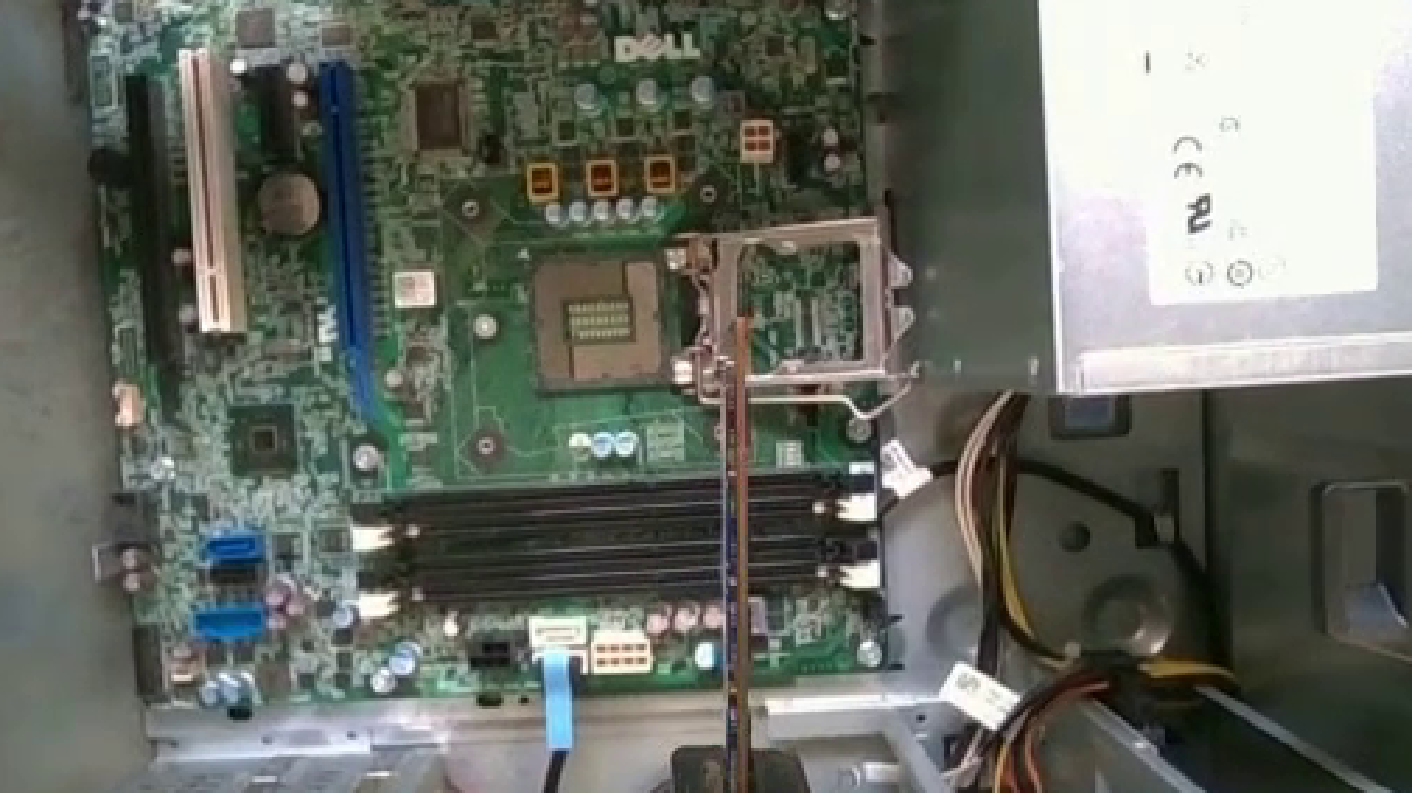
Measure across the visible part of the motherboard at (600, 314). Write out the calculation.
Actual size ≈ 24.5 cm
Endpoints: (111, 329), (893, 306)
Size in the image = √((893 - 111)² + (329 - 306)²) = 782 px
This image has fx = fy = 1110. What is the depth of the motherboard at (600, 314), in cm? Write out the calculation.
Depth = focal length · actual size / size in the image = 1110 · 24.5 / 782 = 34.8 cm
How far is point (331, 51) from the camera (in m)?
0.345
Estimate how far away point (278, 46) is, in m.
0.345
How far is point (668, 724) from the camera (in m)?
0.371
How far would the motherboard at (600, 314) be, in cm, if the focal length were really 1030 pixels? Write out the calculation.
Depth = focal length · actual size / size in the image = 1030 · 24.5 / 782 = 32.3 cm
